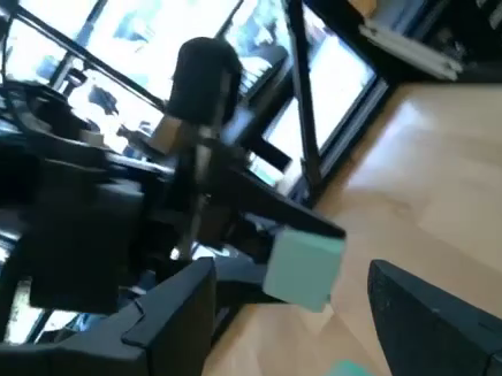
how much further does the gripper need to advance to be level with the block at (303, 267)
(1) 3.0 centimetres
(2) 6.1 centimetres
(2)
Sideways adjustment for the block at (303, 267)?
1.0 centimetres right.
